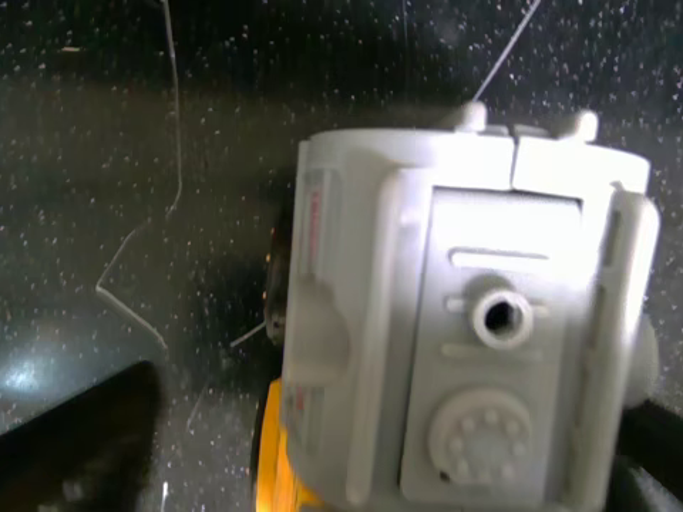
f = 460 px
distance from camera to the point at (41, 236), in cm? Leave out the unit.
11.6
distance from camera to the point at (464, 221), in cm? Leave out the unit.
6.5
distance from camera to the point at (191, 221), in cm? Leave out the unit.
11.8
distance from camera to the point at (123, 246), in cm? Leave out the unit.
11.8
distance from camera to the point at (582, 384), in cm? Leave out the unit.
6.9
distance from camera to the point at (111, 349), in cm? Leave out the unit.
12.1
